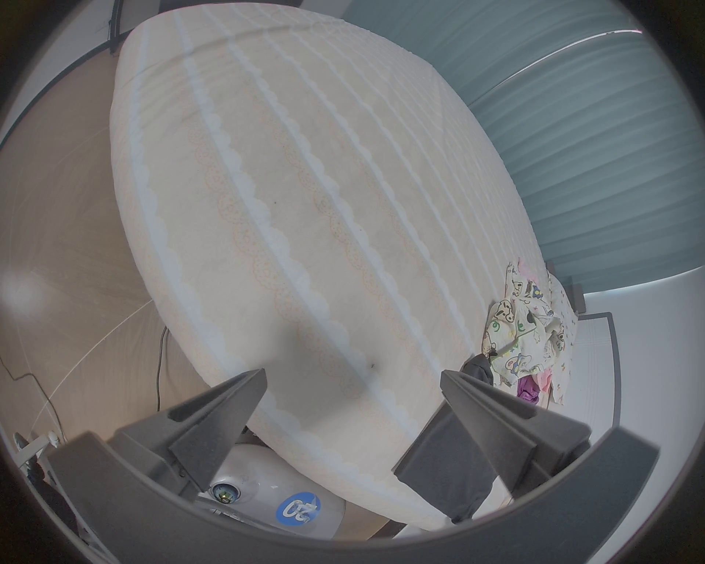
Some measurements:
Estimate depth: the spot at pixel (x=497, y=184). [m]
0.535 m or so.

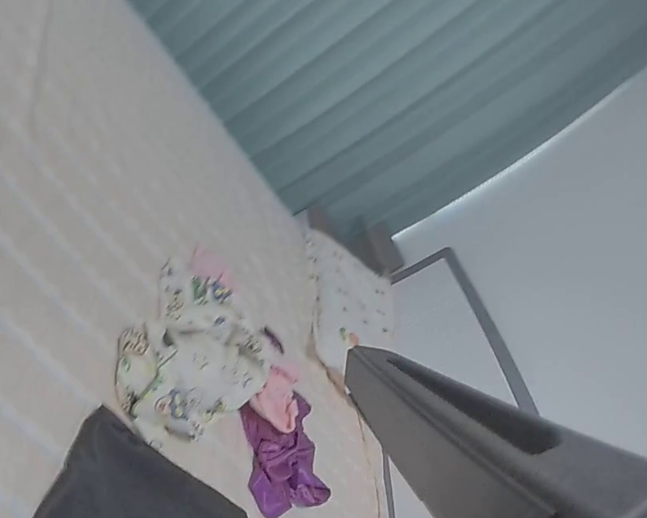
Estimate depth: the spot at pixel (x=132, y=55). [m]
0.957 m or so.

